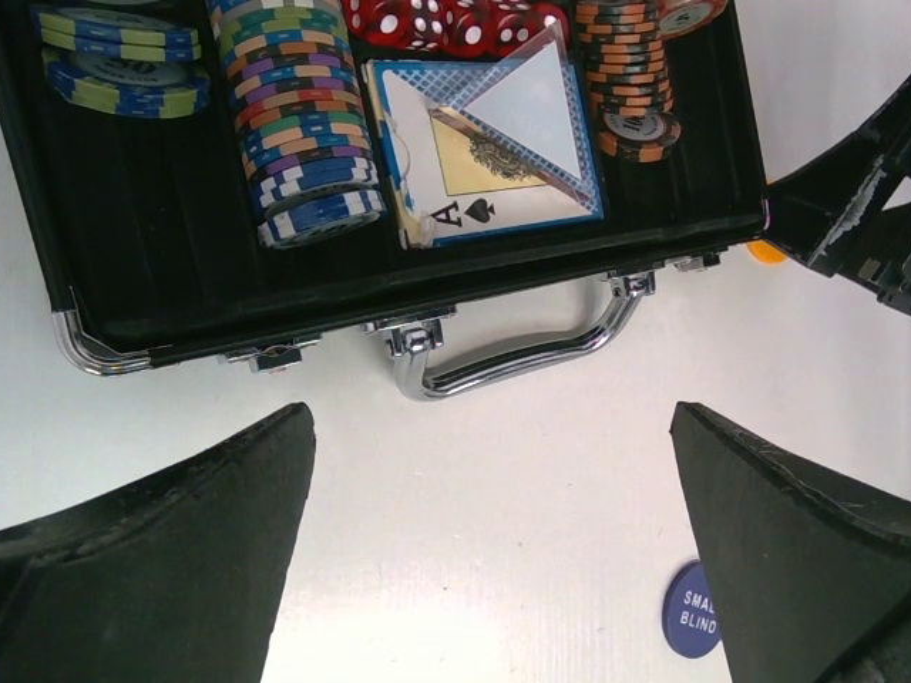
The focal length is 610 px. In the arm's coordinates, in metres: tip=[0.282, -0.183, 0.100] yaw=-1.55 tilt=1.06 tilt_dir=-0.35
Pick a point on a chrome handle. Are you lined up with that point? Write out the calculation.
Chrome handle: pixel (410, 333)
Where the gripper would land if lowered straight down: (361, 406)
Offset right in the picture ≈ 0.008 m
Offset up in the picture ≈ 0.026 m
Picture right, in the arm's axes = (cos(yaw), sin(yaw)) = (cos(-1.55), sin(-1.55)) = (0.021, -1.000)
Picture up, in the arm's axes = (-sin(yaw), cos(yaw)) = (1.000, 0.021)
Move = offset right × picture right + offset up × picture up = 0.008 × (0.021, -1.000) + 0.026 × (1.000, 0.021) = (0.026, -0.007) m
New position = tip + move = (0.282, -0.183) + (0.026, -0.007) = (0.308, -0.190) m
Distance to move = √(0.026² + (-0.007)²) = 0.027 m
Lined up (within 0.02 m)? 0.027 ≥ 0.02, so no
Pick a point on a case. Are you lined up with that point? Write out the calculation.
Case: pixel (171, 292)
Where the gripper would land if lowered straight down: (361, 406)
Offset right in the picture ≈ -0.065 m
Offset up in the picture ≈ 0.037 m
Picture right, in the arm's axes = (cos(yaw), sin(yaw)) = (cos(-1.55), sin(-1.55)) = (0.021, -1.000)
Picture up, in the arm's axes = (-sin(yaw), cos(yaw)) = (1.000, 0.021)
Move = offset right × picture right + offset up × picture up = -0.065 × (0.021, -1.000) + 0.037 × (1.000, 0.021) = (0.036, 0.066) m
New position = tip + move = (0.282, -0.183) + (0.036, 0.066) = (0.318, -0.117) m
Distance to move = √(0.036² + 0.066²) = 0.075 m
Lined up (within 0.02 m)? 0.075 ≥ 0.02, so no
